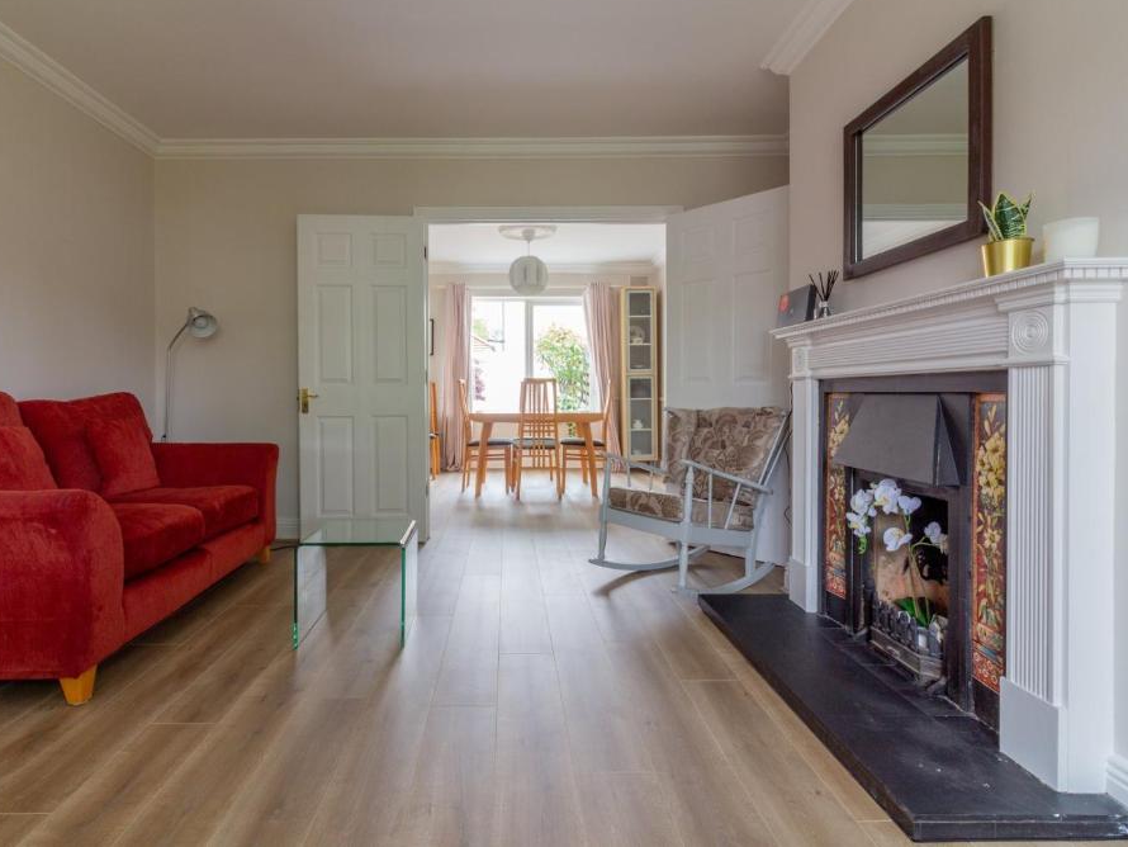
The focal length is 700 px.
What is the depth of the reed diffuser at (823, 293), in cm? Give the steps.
Opposite edges: (824, 270), (824, 317)
Real size ≈ 19.6 cm
Size in pixels = 317 - 270 = 47 px
Distance = focal length × real size / size in pixels = 700 × 19.6 / 47 = 291.9 cm
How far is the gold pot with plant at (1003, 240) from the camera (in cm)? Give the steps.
Opposite edges: (1004, 192), (1003, 274)
Real size ≈ 19.8 cm
Size in pixels = √((1004 - 1003)² + (274 - 192)²) = 82 px
Distance = focal length × real size / size in pixels = 700 × 19.8 / 82 = 169.0 cm
